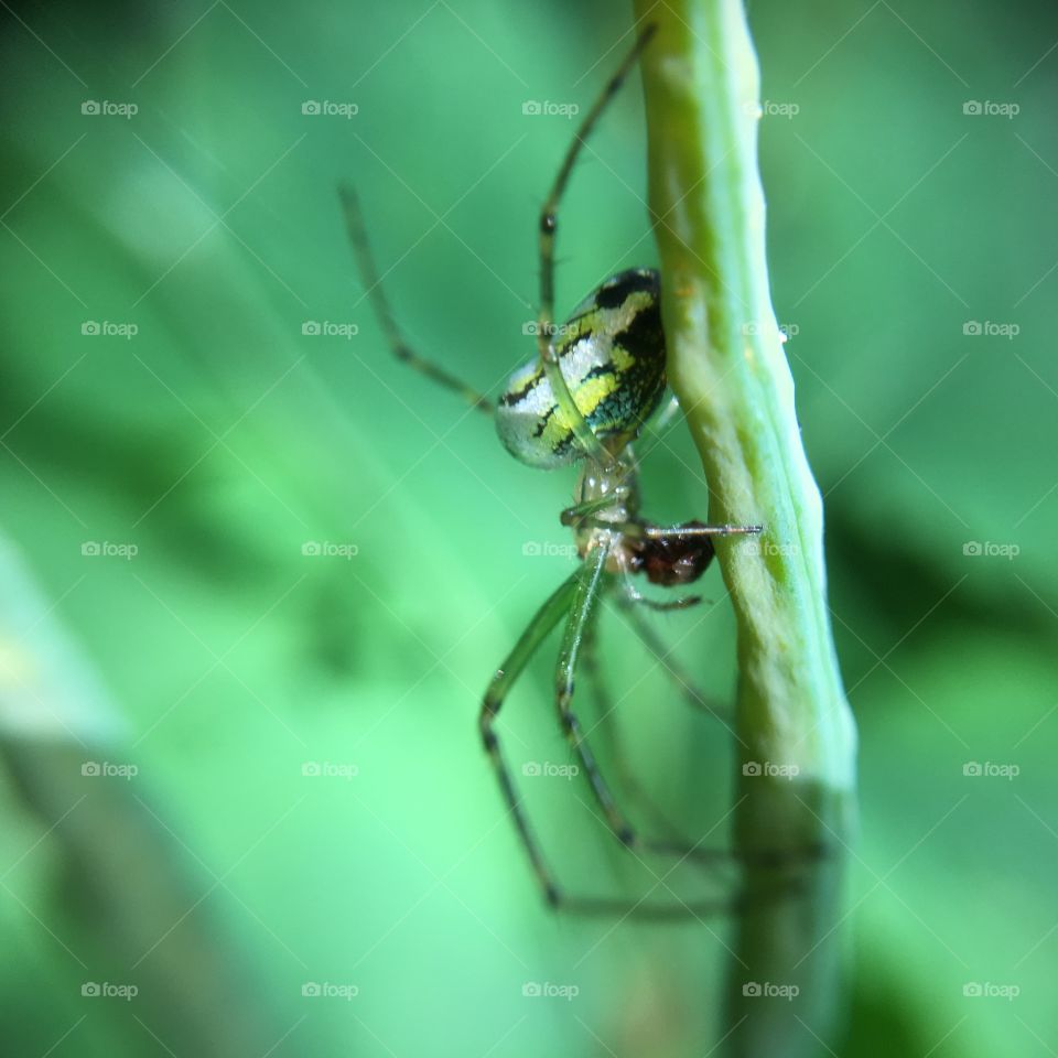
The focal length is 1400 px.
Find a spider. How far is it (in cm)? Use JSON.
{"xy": [604, 509], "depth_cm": 2.9}
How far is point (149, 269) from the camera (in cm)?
3.2
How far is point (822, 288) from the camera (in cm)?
3.0
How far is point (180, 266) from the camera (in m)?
0.03
